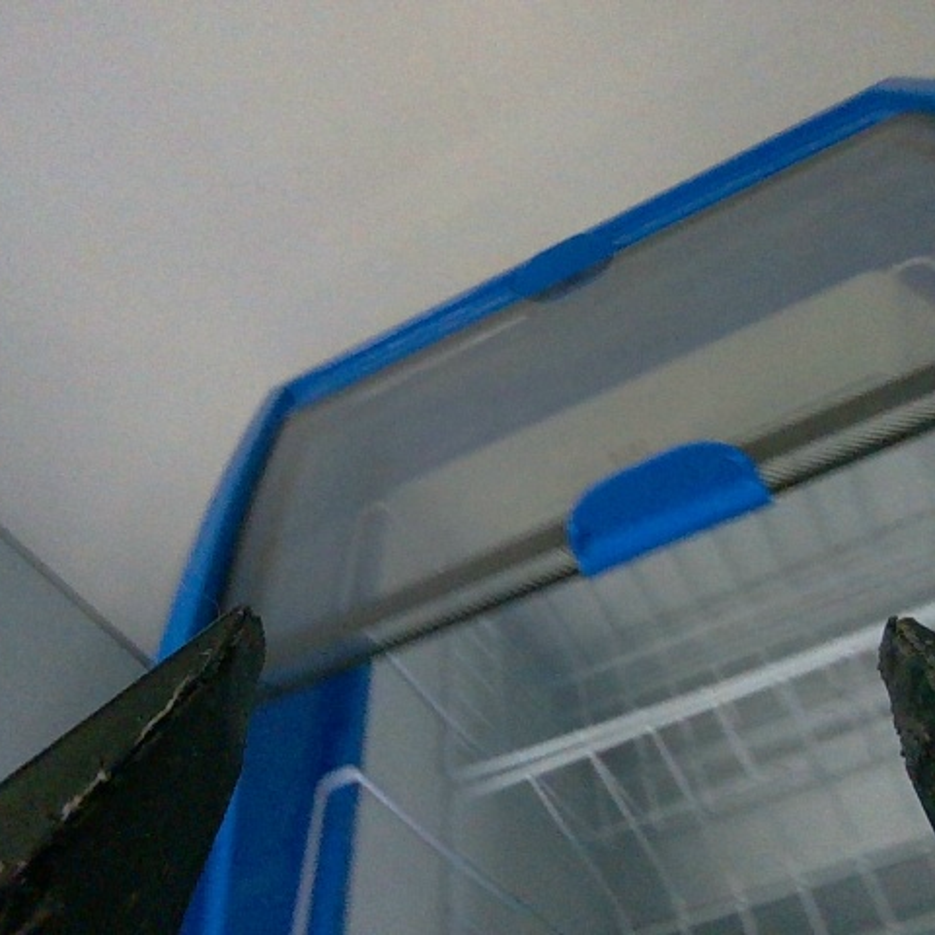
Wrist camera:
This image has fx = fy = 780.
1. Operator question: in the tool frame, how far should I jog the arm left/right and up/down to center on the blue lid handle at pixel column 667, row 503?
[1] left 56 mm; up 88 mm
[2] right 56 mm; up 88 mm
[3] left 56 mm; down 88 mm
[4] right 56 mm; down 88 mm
[4] right 56 mm; down 88 mm
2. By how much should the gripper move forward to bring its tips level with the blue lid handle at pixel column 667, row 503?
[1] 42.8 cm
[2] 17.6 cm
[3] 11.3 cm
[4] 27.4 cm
[2] 17.6 cm
